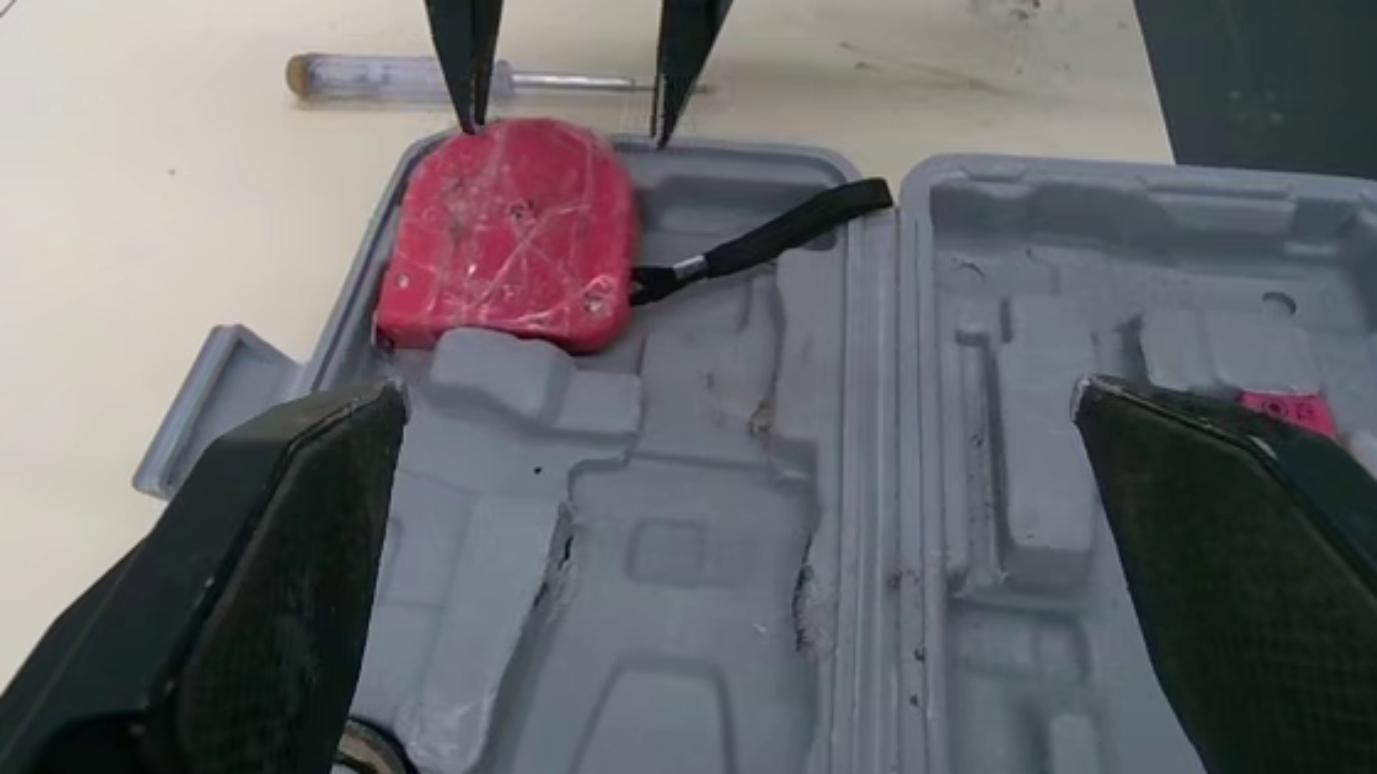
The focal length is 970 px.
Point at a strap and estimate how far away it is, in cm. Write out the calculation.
Location: (761, 239)
Opposite edges: (630, 295), (889, 187)
Apparent span = √((889 − 630)² + (295 − 187)²) = 281 px
Actual span ≈ 6.6 cm
Depth = focal length × actual span / apparent span = 970 × 6.6 / 281 = 22.8 cm
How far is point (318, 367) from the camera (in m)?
0.21
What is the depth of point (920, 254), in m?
0.22
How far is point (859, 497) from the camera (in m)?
0.19
